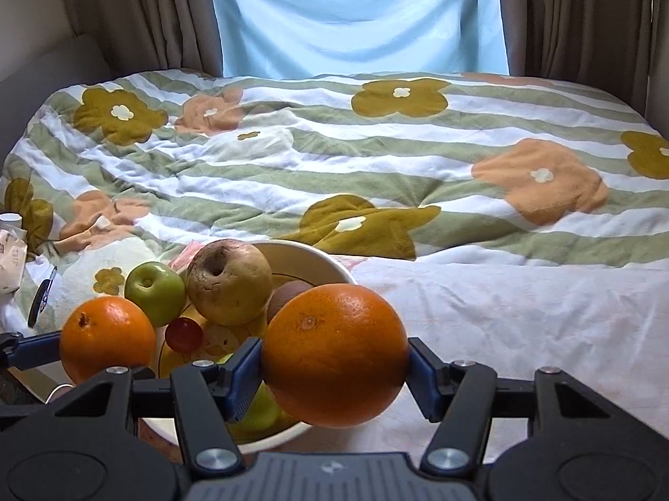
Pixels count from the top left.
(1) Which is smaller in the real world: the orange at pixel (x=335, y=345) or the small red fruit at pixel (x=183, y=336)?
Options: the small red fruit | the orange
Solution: the small red fruit
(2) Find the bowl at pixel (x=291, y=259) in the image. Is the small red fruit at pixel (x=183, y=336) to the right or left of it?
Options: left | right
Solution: left
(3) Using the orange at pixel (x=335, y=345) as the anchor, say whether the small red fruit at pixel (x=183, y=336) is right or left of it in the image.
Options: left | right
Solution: left
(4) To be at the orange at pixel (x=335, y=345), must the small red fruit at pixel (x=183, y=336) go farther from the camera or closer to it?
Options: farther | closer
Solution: closer
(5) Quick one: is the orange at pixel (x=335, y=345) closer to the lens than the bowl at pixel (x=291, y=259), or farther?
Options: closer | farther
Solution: closer
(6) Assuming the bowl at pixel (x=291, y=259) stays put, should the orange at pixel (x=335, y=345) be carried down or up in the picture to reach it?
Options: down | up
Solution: up
